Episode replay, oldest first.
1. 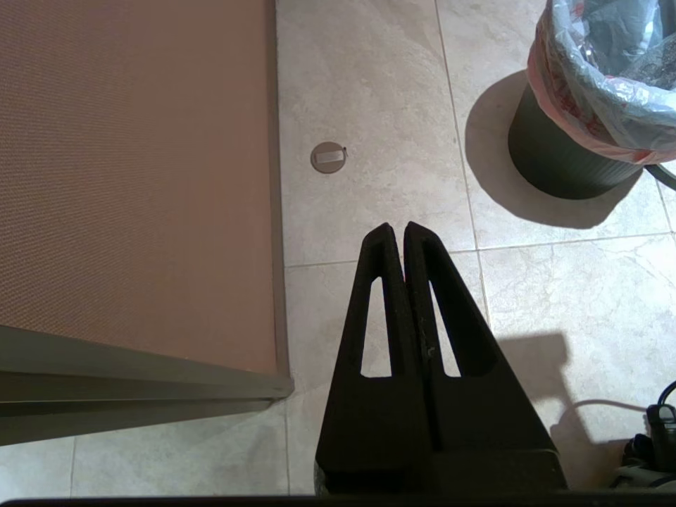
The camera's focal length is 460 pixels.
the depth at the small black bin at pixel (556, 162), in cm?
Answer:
The small black bin at pixel (556, 162) has a depth from the camera of 62.6 cm.
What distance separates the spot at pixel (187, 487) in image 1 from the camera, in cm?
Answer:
The distance between the lens and the spot at pixel (187, 487) in image 1 is 64.0 cm.
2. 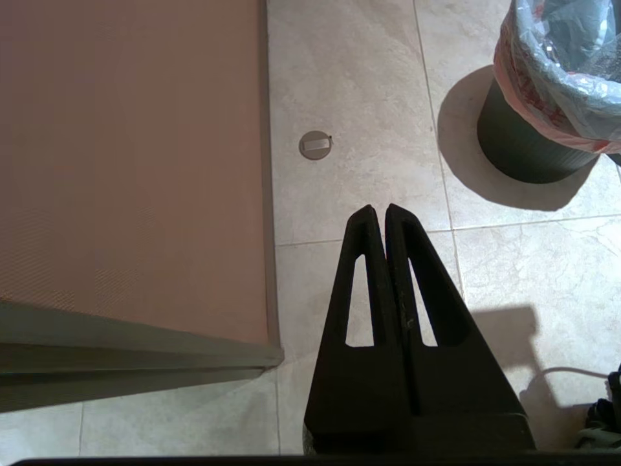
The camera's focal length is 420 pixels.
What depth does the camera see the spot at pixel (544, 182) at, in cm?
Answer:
The camera is separated from the spot at pixel (544, 182) by 70.7 cm.
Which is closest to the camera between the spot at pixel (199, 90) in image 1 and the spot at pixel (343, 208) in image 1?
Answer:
Of the spot at pixel (199, 90) in image 1 and the spot at pixel (343, 208) in image 1, the camera is closer to the spot at pixel (199, 90) in image 1.
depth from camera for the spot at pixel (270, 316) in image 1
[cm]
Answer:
Relative to the camera, the spot at pixel (270, 316) in image 1 sits at a depth of 59.9 cm.
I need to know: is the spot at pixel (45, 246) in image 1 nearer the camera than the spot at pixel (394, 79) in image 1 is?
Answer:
Yes
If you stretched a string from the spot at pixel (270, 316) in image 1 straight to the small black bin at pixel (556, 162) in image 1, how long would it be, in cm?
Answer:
The Euclidean distance from the spot at pixel (270, 316) in image 1 to the small black bin at pixel (556, 162) in image 1 measures 44.3 cm.
